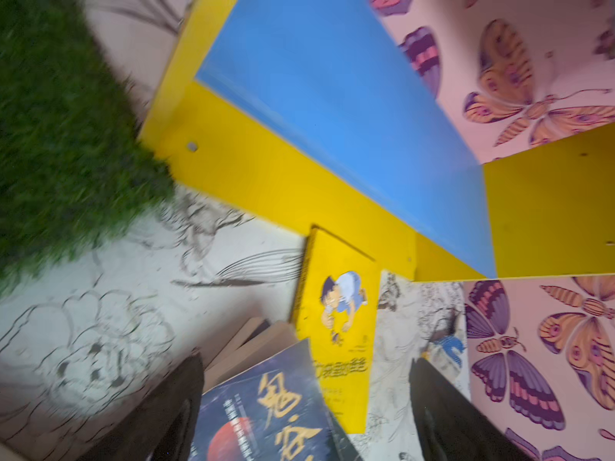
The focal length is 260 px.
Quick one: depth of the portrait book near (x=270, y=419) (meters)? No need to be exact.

Around 0.22 m

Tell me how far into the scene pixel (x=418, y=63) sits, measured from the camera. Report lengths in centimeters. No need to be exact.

Around 44 cm

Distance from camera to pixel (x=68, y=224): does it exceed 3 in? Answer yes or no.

Yes

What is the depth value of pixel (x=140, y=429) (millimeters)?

Around 63 mm

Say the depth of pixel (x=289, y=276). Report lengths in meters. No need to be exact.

Around 0.32 m

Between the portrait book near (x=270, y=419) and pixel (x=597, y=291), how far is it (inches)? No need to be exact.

Around 29 in

